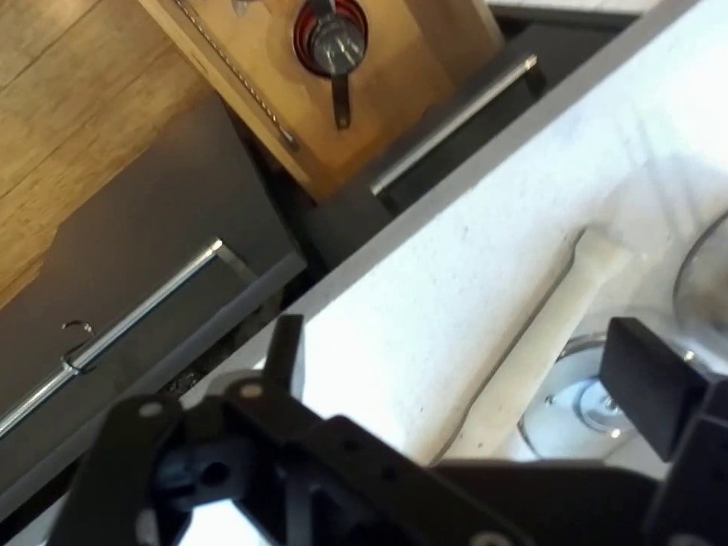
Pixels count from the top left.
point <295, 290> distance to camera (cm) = 45.2
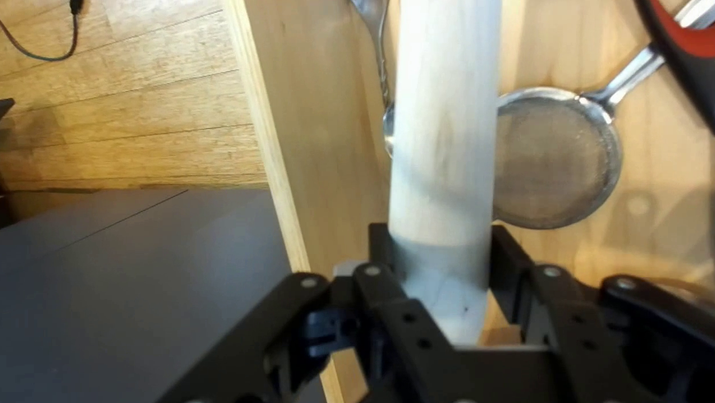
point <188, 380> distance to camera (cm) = 8.3
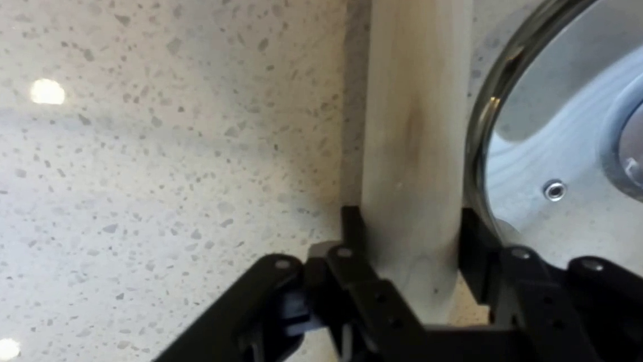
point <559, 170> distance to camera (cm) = 18.1
